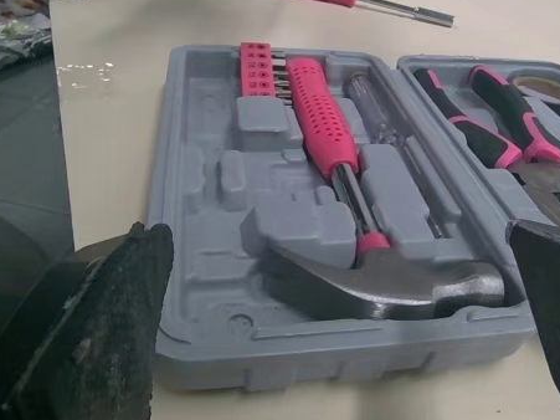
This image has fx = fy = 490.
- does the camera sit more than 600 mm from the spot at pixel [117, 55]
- No.
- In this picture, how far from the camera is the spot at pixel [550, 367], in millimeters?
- 84 mm.
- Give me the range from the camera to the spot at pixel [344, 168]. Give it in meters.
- 0.20 m.
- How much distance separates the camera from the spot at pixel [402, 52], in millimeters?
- 352 mm.
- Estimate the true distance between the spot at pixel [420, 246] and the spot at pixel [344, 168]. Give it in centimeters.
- 5 cm.
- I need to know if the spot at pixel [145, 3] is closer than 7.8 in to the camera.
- No.
